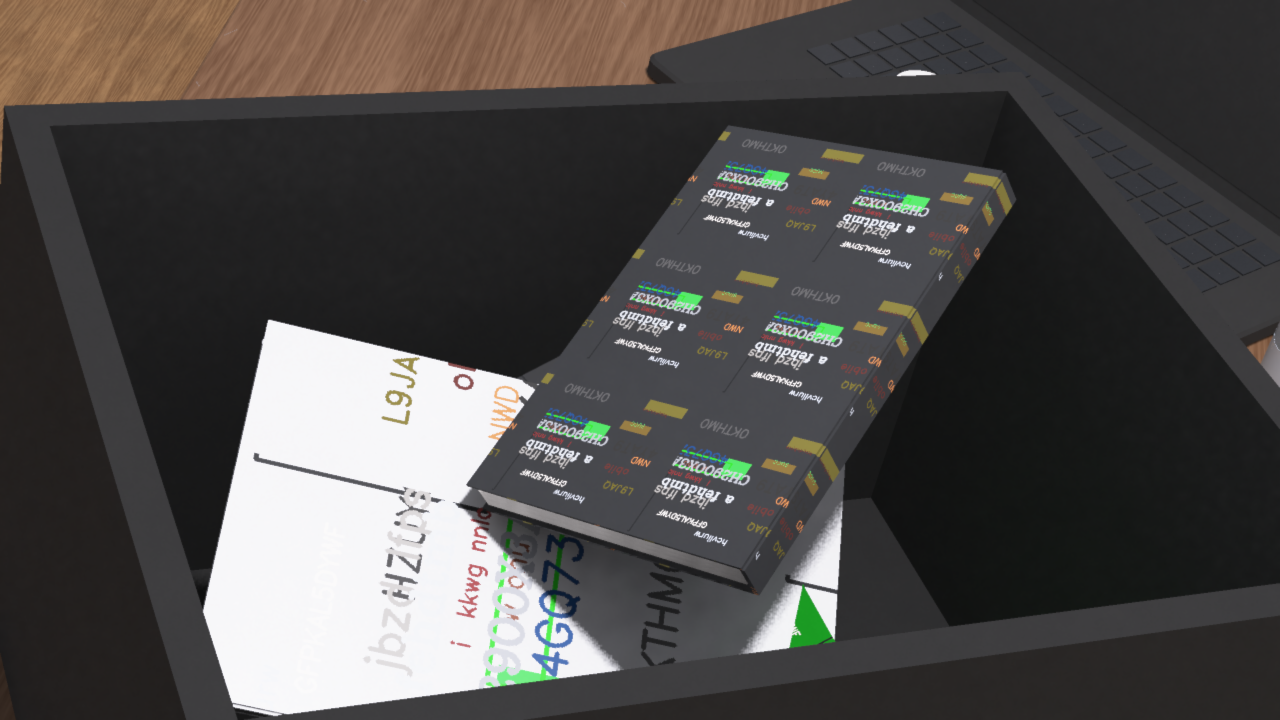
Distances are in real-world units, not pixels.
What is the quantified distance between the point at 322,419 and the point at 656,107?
176 mm

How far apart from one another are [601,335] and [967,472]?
228 mm

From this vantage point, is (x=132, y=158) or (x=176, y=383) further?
(x=176, y=383)

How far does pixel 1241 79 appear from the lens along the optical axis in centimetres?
134.9

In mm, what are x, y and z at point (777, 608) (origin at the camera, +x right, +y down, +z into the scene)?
(48, 87, 868)

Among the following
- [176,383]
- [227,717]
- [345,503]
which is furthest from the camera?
[176,383]

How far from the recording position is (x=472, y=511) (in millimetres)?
855

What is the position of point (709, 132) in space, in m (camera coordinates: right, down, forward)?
(0.026, -0.086, 0.944)

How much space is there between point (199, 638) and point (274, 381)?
0.669 ft

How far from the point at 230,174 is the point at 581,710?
289mm

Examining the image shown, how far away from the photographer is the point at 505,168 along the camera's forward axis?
920mm

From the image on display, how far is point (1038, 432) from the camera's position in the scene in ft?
3.22

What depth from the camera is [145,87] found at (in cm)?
243.5

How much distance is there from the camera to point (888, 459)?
3.600ft

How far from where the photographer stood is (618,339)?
866 mm

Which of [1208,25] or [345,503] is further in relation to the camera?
[1208,25]

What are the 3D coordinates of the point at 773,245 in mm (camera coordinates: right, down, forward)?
(46, -40, 868)

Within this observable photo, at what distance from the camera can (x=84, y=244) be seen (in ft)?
2.60

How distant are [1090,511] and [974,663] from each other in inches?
9.49

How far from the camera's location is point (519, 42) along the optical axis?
4.493 feet

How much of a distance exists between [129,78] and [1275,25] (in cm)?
139.4

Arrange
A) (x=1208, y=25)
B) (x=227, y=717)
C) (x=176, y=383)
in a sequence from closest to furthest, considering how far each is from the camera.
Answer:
(x=227, y=717) → (x=176, y=383) → (x=1208, y=25)
